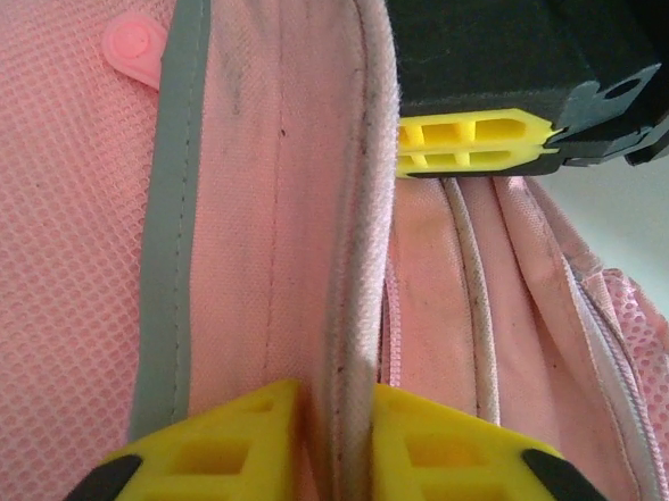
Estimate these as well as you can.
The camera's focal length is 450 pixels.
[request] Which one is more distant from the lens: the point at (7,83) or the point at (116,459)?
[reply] the point at (7,83)
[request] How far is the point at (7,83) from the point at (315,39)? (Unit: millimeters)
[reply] roughly 62 millimetres
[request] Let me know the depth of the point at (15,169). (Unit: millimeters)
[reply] roughly 85 millimetres
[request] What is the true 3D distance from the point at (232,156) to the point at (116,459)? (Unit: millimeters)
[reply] roughly 63 millimetres
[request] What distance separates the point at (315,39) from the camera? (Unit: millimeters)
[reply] roughly 89 millimetres
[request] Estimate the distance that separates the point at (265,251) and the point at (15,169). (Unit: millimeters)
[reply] roughly 52 millimetres
